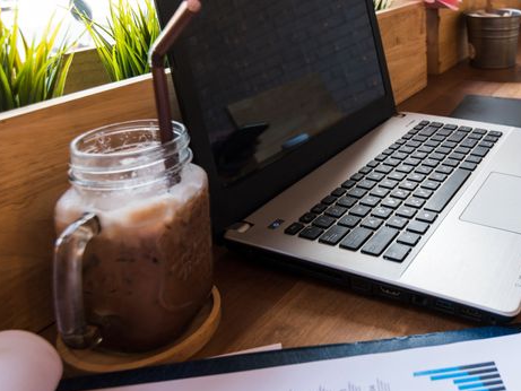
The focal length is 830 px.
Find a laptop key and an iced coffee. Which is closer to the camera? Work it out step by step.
Laptop key: pixel (448, 190), depth ≈ 68.7 cm
Iced coffee: pixel (144, 250), depth ≈ 51.4 cm
Compare the depths: 51.4 < 68.7
Answer: iced coffee
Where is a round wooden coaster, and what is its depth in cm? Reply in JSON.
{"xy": [148, 357], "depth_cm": 54.6}
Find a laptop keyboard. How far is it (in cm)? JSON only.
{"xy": [397, 191], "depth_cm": 68.5}
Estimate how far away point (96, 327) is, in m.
0.54
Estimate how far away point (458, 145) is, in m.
0.79
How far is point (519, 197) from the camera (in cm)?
67.2
